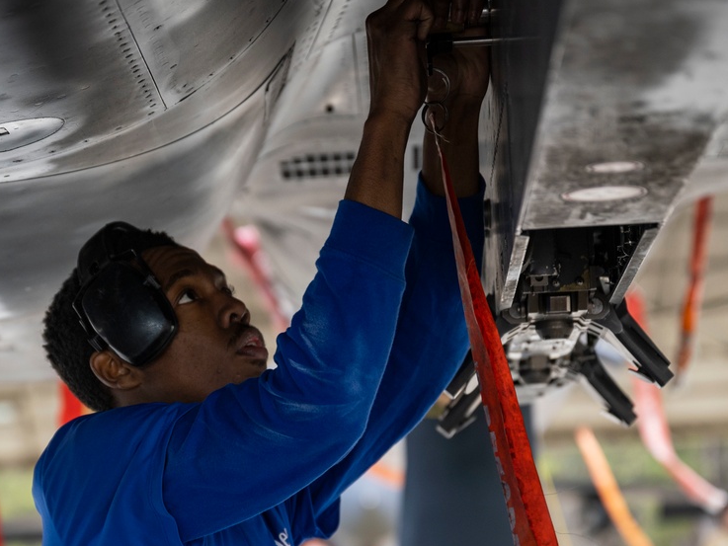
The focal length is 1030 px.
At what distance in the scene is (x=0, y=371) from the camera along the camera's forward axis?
3339 millimetres

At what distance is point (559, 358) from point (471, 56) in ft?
1.87

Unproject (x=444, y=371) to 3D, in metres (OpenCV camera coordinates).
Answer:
(0.14, 0.17, 1.75)

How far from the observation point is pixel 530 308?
151 centimetres

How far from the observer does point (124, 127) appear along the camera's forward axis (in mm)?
1792

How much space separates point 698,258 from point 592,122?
442cm

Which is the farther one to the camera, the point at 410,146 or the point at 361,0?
the point at 410,146

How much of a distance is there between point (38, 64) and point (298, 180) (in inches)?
55.4

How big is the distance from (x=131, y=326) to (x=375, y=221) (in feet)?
1.57

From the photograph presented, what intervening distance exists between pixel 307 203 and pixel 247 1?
1.45 meters

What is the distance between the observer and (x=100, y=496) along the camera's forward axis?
4.86 ft

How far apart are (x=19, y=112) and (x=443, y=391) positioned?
2.74ft

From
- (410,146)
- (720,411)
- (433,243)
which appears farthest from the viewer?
(720,411)

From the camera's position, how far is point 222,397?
1.42 meters

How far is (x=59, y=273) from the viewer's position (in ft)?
7.90

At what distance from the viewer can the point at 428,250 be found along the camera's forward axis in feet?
5.66

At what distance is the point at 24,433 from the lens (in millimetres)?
12576

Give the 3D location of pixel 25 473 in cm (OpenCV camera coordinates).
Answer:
(-482, 285, 1456)

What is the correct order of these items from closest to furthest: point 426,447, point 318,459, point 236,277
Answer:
1. point 318,459
2. point 426,447
3. point 236,277

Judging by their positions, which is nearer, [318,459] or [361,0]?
[318,459]

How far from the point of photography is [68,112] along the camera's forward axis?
163 centimetres

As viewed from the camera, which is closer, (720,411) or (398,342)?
(398,342)

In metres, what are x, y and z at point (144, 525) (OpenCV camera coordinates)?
(-0.30, 0.35, 1.42)
